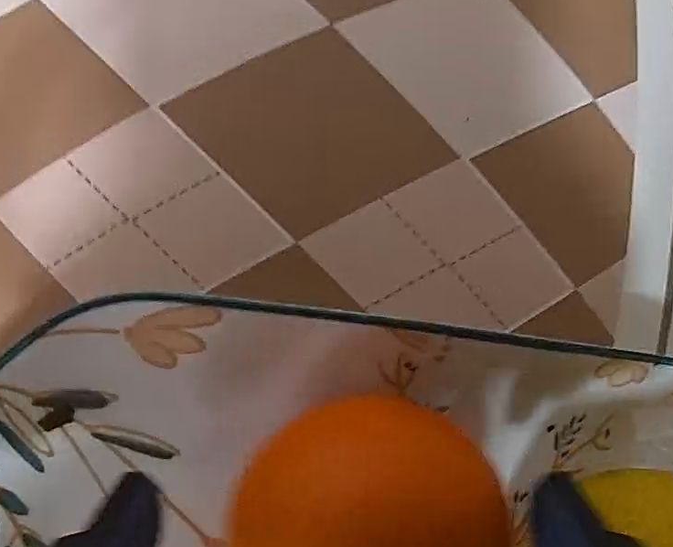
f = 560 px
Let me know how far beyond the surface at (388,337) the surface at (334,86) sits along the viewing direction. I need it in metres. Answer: It's 0.023 m deeper.
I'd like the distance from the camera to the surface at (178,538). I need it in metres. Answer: The depth is 0.128 m.
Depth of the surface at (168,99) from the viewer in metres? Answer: The depth is 0.133 m.
